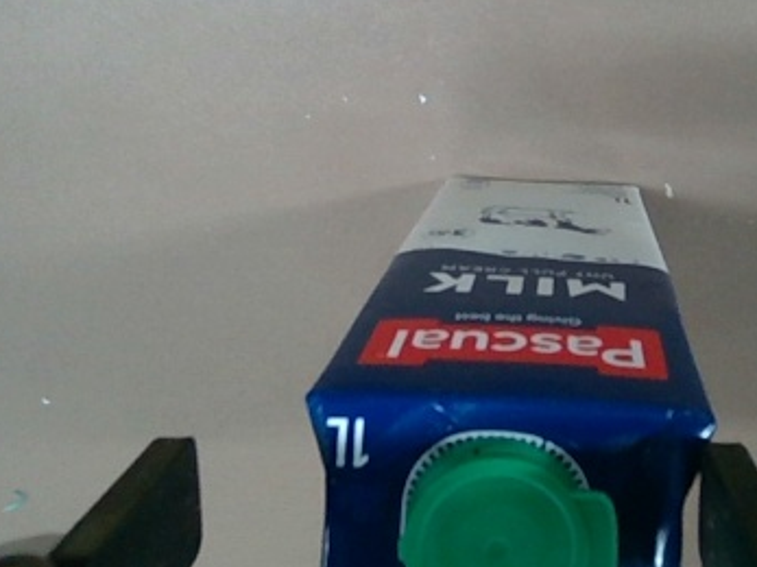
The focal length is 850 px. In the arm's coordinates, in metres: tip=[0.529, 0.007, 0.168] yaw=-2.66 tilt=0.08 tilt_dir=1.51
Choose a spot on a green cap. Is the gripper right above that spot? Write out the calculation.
Green cap: pixel (509, 544)
Going straight down, the gripper lands at: (447, 492)
Error right in the picture: about 0.013 m
Error up in the picture: about 0.006 m (as if seen from straight overhead; perspective puts the point's pixel below the landing spot)
Picture right, in the arm's axes = (cos(yaw), sin(yaw)) = (cos(-2.66), sin(-2.66)) = (-0.886, -0.463)
Picture up, in the arm's axes = (-sin(yaw), cos(yaw)) = (0.463, -0.886)
Move = error right * picture right + error up * picture up = 0.013 * (-0.886, -0.463) + 0.006 * (0.463, -0.886) = (-0.009, -0.011) m
Target = tip + move = (0.529, 0.007) + (-0.009, -0.011) = (0.520, -0.004) m
Distance to move = sqrt((-0.009)^2 + (-0.011)^2) = 0.014 m
Lined up (within 0.02 m)? 0.014 < 0.02, so yes
